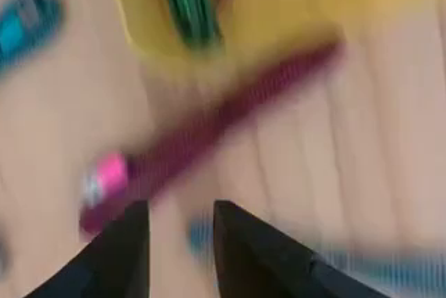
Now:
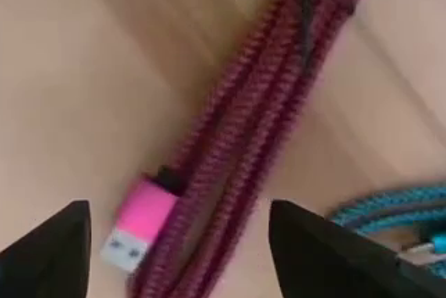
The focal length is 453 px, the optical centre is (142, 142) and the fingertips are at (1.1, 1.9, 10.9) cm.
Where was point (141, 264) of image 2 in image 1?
[101, 197]
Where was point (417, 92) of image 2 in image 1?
[267, 172]
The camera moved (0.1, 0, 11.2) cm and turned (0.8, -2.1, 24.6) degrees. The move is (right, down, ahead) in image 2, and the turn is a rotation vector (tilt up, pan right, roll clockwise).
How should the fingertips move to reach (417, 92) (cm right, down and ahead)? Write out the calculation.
Same point in image 1: (267, 172)
Lens distortion: small
Corrected for the turn = (267, 172) rotated by (-0.8, 2.1, -24.6) degrees = (287, 120)
Disparity in x = 287 - 417 = -130 px
Pixels from centre = 287 - 142 = 145 px
Depth = (focal length × move right - pixels from centre × move ahead) / disparity = (453 × 0.1 - 145 × 11.2) / (-130) = (45.3 - 1624) / (-130) = -1578.7 / (-130) = 12.1 cm
Right of the camera = (x - centre x) × depth / focal length = (417 - 142) × 12.1 / 453 = 7.3 cm
Down from the camera = (y - centre y) × depth / focal length = (92 - 142) × 12.1 / 453 = -1.3 cm
Offset = (right, down, depth) - fingertips = (7.3, -1.3, 12.1) - (1.1, 1.9, 10.9) = (6.2, -3.2, 1.2) cm
If I closed now, would that point be between the fingertips? no
